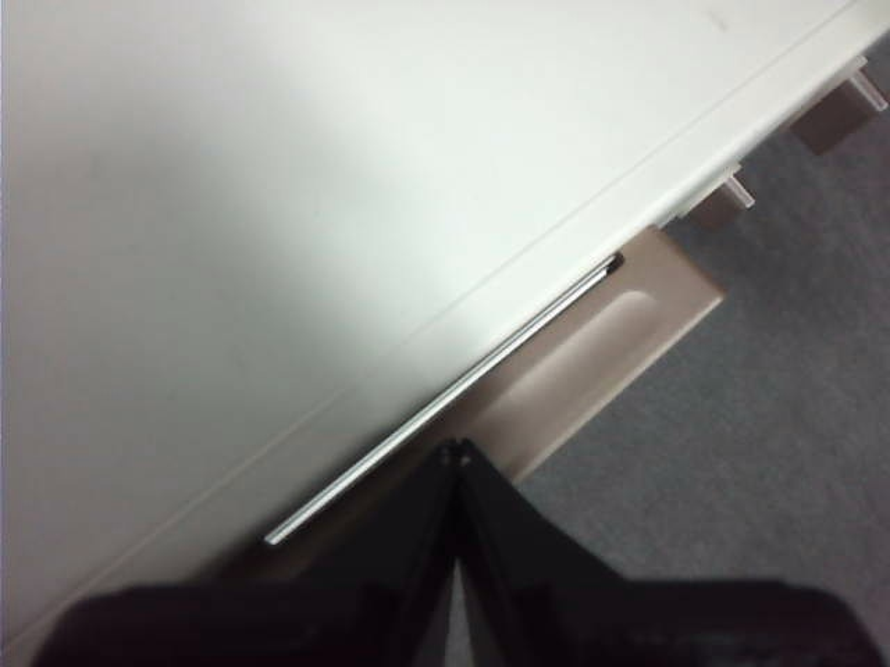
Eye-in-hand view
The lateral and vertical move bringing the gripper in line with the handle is 33 mm to the right and 14 mm up.
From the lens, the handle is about 152 mm away.
